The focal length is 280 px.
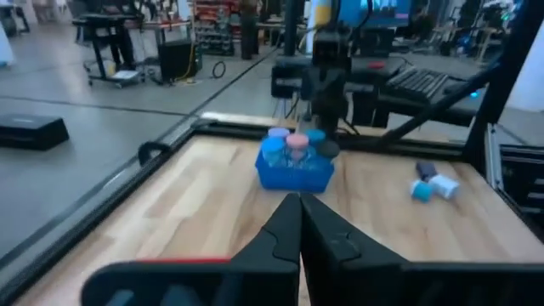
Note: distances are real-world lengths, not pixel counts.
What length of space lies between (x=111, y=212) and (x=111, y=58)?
4.609 m

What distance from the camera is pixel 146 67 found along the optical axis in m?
4.392

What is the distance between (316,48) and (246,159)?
0.301m

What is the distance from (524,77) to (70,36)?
762.6 cm

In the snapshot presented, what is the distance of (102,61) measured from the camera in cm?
386.9

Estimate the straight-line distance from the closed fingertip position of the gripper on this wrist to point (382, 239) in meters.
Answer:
0.391

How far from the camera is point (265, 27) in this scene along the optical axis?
5.185 m

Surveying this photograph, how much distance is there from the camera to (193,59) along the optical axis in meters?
4.282

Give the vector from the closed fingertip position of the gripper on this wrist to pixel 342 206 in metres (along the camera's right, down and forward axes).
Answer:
(0.116, 0.077, 0.403)

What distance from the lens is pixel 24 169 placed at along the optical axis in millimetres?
2058

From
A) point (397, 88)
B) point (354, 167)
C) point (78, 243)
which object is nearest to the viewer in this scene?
point (78, 243)

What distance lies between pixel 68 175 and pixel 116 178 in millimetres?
371

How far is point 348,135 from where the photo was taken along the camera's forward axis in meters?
0.750

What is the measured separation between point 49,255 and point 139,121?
2830 millimetres

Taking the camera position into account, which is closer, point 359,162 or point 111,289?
point 111,289

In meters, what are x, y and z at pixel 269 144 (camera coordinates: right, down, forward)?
(-0.010, -0.021, 0.512)

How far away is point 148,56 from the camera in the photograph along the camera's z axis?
14.795ft

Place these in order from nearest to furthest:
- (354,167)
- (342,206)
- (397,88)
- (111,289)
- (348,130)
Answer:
(111,289), (342,206), (354,167), (348,130), (397,88)

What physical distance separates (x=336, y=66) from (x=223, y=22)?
5.208m

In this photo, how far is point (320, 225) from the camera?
0.249 ft

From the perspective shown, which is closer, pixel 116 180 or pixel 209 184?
pixel 209 184

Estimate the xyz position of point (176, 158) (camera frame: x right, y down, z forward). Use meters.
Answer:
(-0.232, 0.007, 0.649)

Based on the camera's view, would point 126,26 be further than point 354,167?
Yes

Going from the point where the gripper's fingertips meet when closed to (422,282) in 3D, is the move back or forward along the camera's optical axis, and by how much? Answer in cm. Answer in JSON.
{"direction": "back", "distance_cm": 7.4}

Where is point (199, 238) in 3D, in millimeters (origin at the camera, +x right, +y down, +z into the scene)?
(-119, 131, 434)

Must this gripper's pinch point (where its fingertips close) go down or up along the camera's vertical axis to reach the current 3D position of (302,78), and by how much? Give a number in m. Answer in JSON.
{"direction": "up", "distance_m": 0.155}

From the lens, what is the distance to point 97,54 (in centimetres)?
375.1
